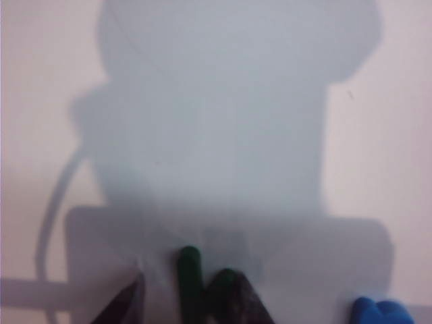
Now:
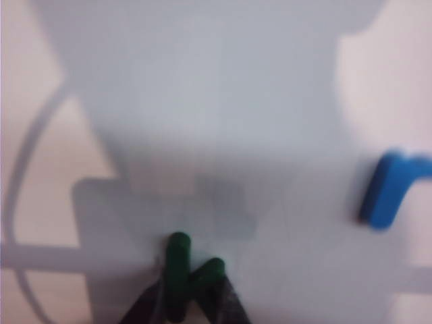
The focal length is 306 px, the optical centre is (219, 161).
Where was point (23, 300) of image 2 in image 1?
out of view
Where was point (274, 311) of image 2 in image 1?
out of view
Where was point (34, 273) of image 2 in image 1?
out of view
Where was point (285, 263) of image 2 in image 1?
out of view
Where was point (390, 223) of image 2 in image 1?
out of view
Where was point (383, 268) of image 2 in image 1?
out of view
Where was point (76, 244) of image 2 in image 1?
out of view
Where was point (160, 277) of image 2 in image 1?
on the gripper
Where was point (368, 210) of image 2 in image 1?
out of view
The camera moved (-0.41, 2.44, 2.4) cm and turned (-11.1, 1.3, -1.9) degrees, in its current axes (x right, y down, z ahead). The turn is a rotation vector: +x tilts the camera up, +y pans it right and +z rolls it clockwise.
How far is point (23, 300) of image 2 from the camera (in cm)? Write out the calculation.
Same point in image 1: out of view, so can't triangulate
Depth ≈ 10.7 cm
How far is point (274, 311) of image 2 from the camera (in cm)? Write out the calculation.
Same point in image 1: out of view, so can't triangulate
Depth ≈ 10.1 cm
